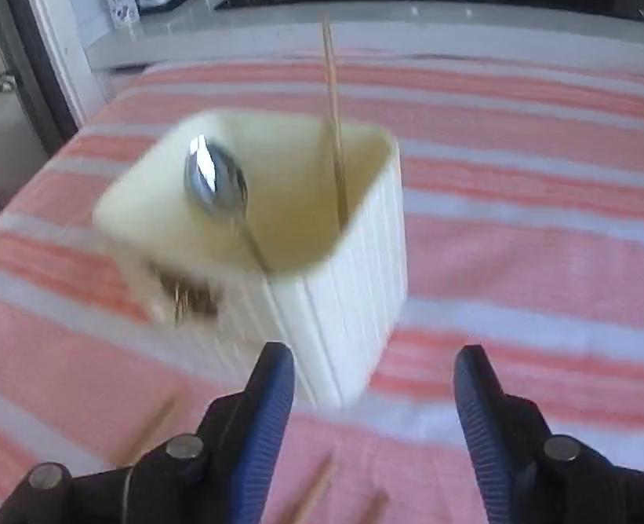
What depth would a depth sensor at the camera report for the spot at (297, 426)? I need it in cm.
Approximately 29.0 cm.
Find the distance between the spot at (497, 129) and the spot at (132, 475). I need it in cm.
Approximately 48.0 cm.
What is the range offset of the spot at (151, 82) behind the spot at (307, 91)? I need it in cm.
Approximately 11.4 cm.
